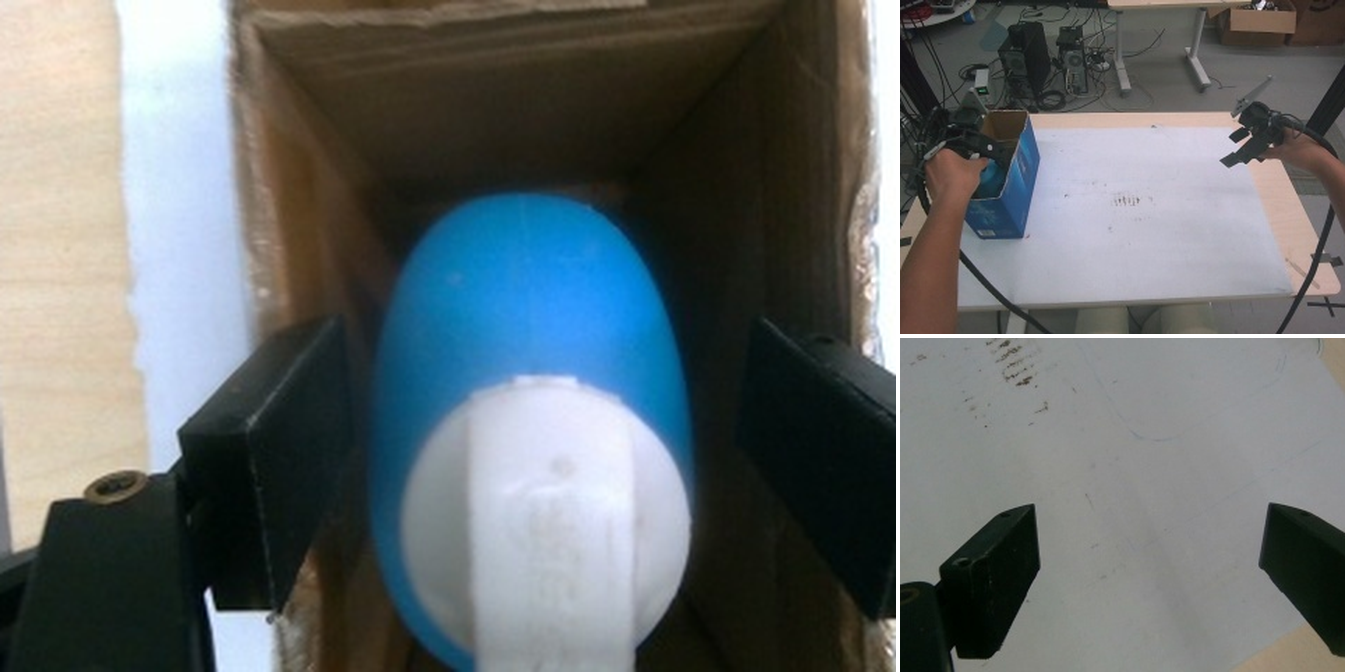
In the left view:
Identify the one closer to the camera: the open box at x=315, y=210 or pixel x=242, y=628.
the open box at x=315, y=210
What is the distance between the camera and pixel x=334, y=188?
roughly 13.3 cm
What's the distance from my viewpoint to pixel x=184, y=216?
roughly 27.6 cm
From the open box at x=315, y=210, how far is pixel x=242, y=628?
roughly 22.1 cm
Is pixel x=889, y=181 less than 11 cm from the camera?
no
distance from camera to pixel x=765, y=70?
roughly 11.1 cm
